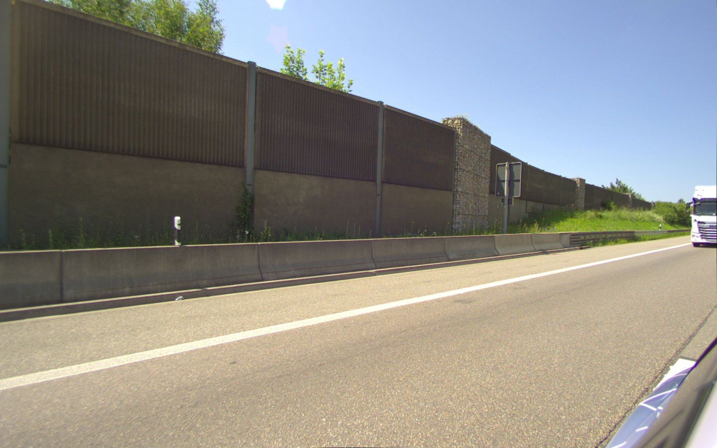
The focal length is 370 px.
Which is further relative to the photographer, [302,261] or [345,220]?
[345,220]

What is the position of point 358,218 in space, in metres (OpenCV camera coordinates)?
(0.16, -0.05, 12.88)

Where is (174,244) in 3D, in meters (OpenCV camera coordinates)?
(-4.32, 0.57, 8.92)

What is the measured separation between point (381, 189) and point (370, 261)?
396cm

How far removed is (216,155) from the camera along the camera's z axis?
31.7ft

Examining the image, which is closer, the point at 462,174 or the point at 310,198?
the point at 310,198

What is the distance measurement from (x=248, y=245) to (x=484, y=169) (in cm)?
1534

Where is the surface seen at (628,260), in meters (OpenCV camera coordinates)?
(10.42, 1.49, 14.06)

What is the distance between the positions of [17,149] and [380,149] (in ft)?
32.3

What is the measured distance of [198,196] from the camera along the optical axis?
9.36 m

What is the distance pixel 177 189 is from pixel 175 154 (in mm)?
819

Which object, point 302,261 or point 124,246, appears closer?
point 124,246

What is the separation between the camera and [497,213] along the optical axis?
2307 centimetres

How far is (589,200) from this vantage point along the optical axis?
140ft

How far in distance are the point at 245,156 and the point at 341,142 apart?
3346 mm

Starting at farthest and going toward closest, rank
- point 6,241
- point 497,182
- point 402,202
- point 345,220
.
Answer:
point 497,182
point 402,202
point 345,220
point 6,241

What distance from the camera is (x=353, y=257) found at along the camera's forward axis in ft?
33.3

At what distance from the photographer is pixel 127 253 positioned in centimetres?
676

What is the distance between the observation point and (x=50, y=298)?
5.88m

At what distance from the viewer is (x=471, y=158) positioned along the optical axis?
18.0 metres

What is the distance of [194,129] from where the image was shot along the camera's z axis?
365 inches

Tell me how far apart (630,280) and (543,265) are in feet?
10.7

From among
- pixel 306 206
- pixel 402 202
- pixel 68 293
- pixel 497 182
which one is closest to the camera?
pixel 68 293
